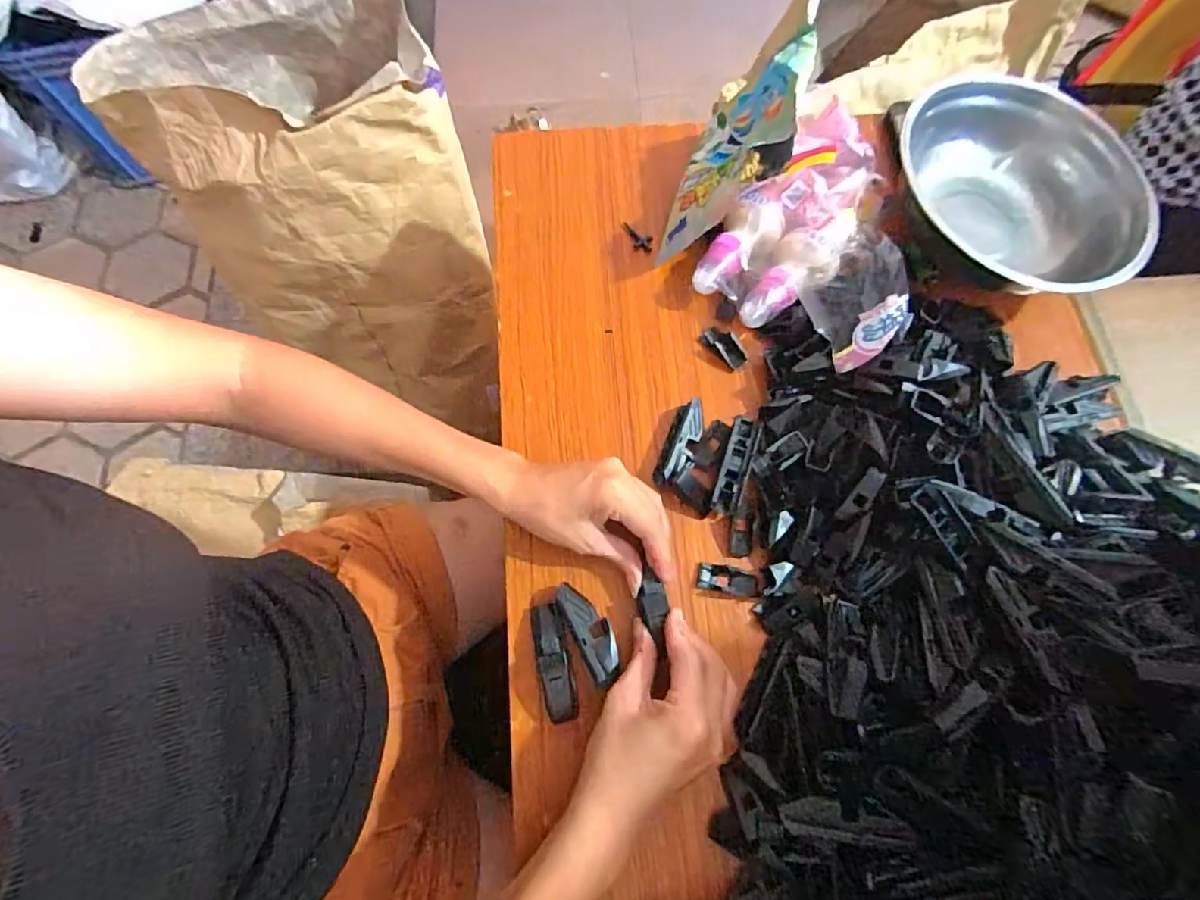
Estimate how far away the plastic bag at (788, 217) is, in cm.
43.6
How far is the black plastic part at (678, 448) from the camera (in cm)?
41.5
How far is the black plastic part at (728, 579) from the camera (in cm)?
39.2
